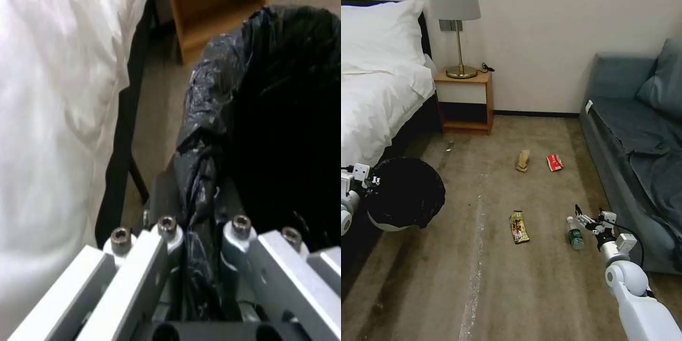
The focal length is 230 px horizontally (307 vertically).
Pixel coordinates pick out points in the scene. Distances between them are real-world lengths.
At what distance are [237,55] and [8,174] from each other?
6.30 inches

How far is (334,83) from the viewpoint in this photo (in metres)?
0.171

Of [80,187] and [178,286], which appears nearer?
[178,286]

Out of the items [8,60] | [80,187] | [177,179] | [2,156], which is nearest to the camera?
[177,179]

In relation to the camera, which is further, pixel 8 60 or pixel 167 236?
pixel 8 60

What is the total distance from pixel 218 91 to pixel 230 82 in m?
0.011

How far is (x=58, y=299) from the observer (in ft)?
0.215

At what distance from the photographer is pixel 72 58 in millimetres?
262

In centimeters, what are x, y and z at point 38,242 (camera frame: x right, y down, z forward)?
(-9.5, 3.9, 16.4)

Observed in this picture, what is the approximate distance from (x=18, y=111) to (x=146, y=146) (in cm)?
72.3

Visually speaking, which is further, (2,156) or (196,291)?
(2,156)

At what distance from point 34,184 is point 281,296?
0.171 metres

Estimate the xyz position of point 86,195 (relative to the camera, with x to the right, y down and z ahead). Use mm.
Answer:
(-89, 20, 244)

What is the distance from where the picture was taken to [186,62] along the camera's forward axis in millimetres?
1145

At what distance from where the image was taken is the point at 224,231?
0.091m

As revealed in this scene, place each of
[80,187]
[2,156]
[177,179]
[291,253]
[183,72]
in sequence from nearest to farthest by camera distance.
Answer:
[291,253], [177,179], [2,156], [80,187], [183,72]

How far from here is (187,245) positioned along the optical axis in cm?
9.2

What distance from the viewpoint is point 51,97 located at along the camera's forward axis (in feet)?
0.700

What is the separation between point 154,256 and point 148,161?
0.771 m

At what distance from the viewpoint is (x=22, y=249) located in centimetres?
15.2

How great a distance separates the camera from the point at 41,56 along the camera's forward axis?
0.693ft

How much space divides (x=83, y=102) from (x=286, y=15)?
215mm

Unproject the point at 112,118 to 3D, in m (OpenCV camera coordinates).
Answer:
(-0.091, -0.062, 0.368)
